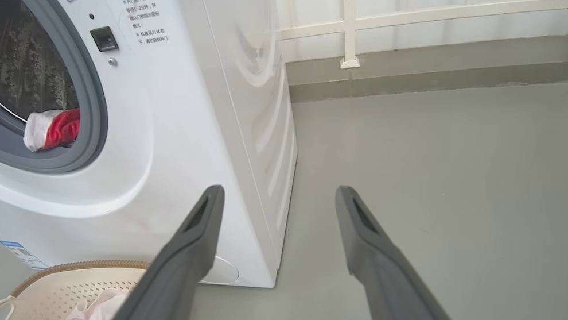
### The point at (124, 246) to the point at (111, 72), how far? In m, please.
0.326m

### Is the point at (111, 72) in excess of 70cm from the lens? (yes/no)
no

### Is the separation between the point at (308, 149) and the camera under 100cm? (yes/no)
yes

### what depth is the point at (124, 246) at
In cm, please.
47.7cm

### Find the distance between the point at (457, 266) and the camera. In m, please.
0.506m

